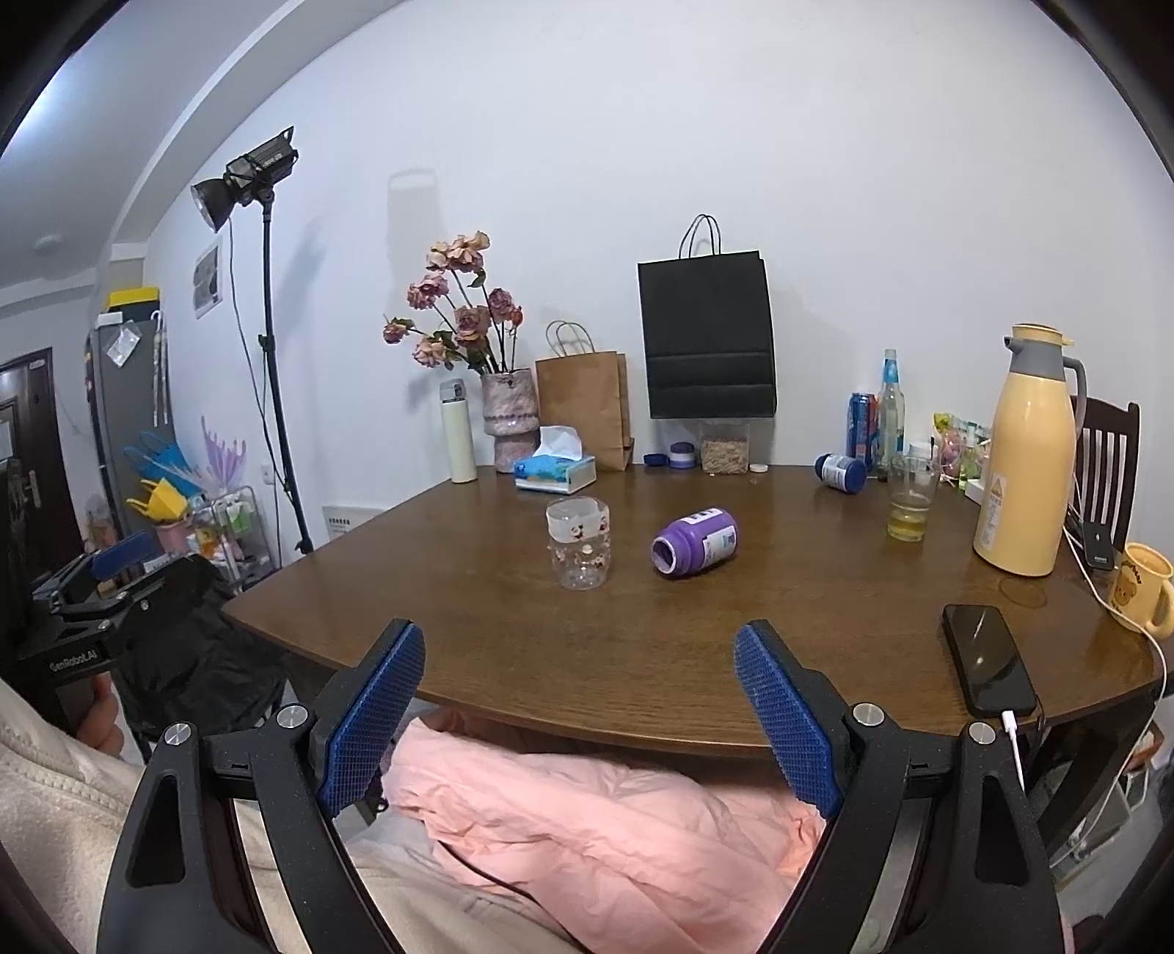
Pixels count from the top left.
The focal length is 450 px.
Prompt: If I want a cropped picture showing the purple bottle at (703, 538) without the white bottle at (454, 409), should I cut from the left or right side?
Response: left

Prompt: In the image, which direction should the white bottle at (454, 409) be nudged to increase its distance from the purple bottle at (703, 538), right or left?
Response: left

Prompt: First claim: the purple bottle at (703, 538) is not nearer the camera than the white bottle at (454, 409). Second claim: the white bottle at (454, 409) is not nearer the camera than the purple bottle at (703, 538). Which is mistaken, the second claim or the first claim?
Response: the first claim

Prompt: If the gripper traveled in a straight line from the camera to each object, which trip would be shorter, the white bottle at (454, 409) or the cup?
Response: the cup

